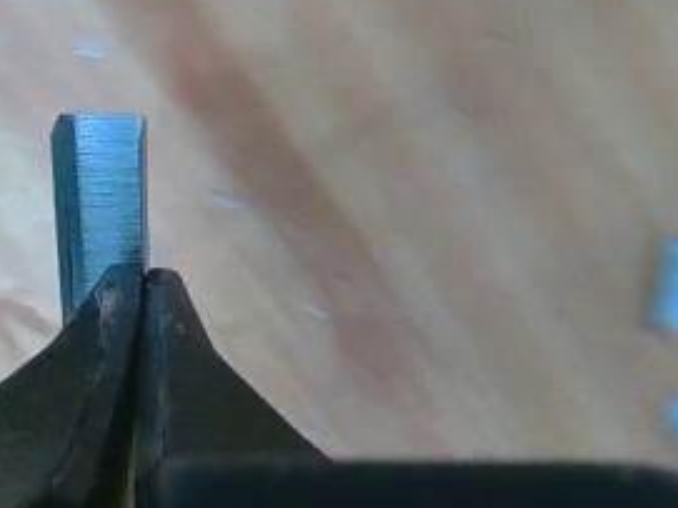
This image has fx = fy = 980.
how far is the point at (48,18) from the point at (444,381) in real life
Report lengths in millimeters. About 107 millimetres.
Compute the depth of the point at (126,188) in camera coordinates. Report lengths in millimeters. About 145 millimetres.
Range to the point at (444,381)? Report lengths in millimeters. About 208 millimetres.
How far off is the point at (489,146) from whoever took this picture? Report lengths in millimeters. About 185 millimetres.
Who is nearer to the camera, the point at (451,301) or the point at (48,18)? The point at (48,18).
Could you estimate how far the point at (666,176) is from the camera? Report lengths in millimeters. About 190 millimetres.
Determine the distance from the point at (451,301) to the point at (666,176). Report lengths in millimeters. About 46 millimetres.
Report the depth value at the point at (344,106). Report lengths in millimeters. About 180 millimetres.
